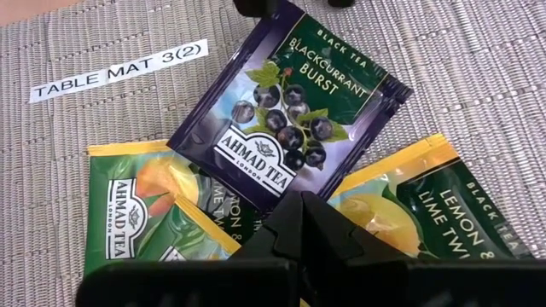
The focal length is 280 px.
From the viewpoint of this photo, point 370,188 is 0.102 m away.
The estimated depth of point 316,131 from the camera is 0.105 m.
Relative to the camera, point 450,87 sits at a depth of 0.105 m.
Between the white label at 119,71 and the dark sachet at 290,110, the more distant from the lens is the white label.
